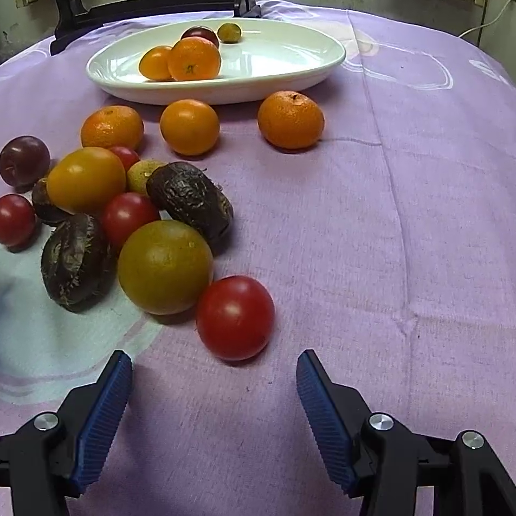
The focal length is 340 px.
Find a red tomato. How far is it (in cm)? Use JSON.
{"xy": [236, 309], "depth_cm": 11.3}
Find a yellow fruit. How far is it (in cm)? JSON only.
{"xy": [166, 263], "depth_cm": 11.9}
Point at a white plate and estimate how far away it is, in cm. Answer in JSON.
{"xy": [278, 55], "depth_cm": 30.4}
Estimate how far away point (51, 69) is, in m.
0.374
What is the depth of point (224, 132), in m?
0.222
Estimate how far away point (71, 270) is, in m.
0.132
